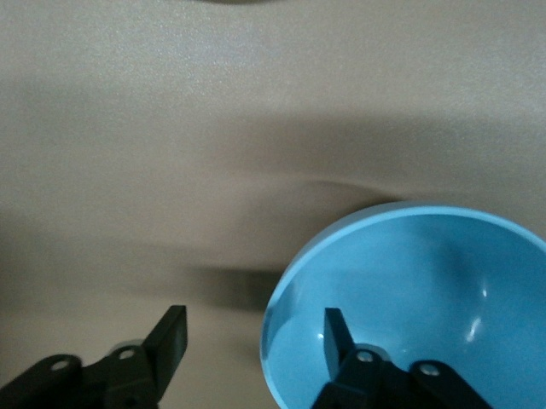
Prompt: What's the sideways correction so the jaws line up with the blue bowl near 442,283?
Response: The arm's lateral step to align the jaws with the blue bowl near 442,283 is 0.103 meters right.

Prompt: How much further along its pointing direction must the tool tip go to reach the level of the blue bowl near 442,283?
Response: Along the gripper's pointing direction, the blue bowl near 442,283 lies ahead of the fingertips by 0.021 meters.

